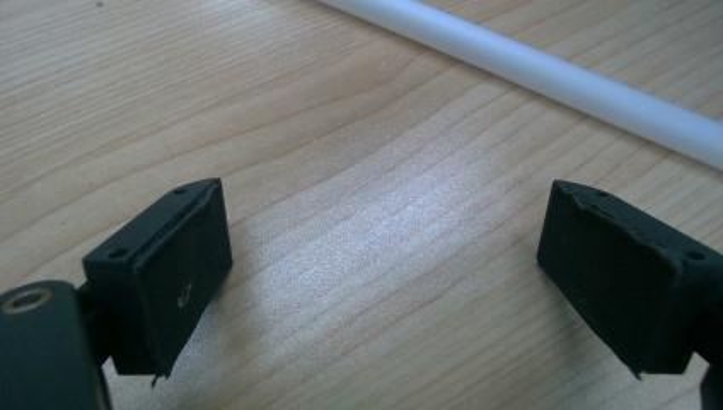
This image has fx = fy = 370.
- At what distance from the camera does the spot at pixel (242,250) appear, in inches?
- roughly 4.0in
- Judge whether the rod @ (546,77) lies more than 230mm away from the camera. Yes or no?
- no
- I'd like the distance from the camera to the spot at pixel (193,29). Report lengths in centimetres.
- roughly 13.5cm
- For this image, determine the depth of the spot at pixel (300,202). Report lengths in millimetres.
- roughly 108mm
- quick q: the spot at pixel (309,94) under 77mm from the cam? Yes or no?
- no
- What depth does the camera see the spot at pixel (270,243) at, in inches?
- roughly 4.0in
